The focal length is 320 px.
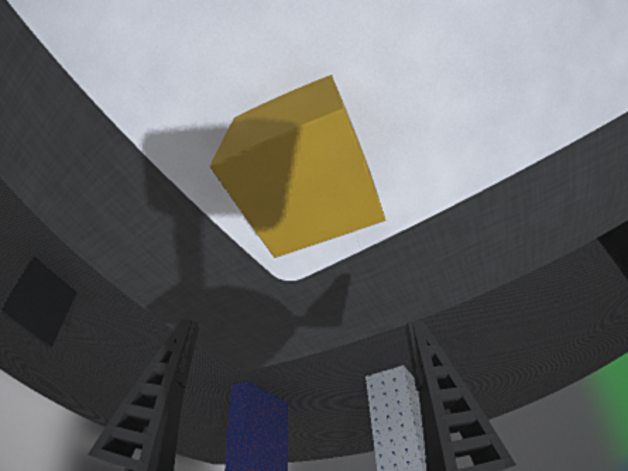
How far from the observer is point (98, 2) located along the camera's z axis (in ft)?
0.267

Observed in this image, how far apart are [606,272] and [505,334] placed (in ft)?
2.353

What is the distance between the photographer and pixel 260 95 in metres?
0.115

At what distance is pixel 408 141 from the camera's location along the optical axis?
129 millimetres

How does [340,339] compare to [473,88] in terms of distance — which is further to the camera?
[340,339]

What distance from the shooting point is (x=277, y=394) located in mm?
1966

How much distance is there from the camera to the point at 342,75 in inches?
4.36

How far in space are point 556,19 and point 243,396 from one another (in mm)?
2028

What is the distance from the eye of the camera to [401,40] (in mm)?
101

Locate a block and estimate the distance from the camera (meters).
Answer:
(298, 169), 0.091 meters

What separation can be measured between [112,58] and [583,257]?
5.852 feet

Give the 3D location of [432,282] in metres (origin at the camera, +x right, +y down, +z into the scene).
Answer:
(0.075, 0.030, 0.195)

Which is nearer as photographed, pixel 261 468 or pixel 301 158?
pixel 301 158

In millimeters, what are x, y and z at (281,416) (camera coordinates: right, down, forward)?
(-221, 1209, 1930)

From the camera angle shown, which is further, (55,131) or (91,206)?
(91,206)

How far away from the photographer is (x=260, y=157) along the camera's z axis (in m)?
0.088

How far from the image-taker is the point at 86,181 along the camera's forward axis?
136 millimetres

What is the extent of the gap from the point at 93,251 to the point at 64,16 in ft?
0.445
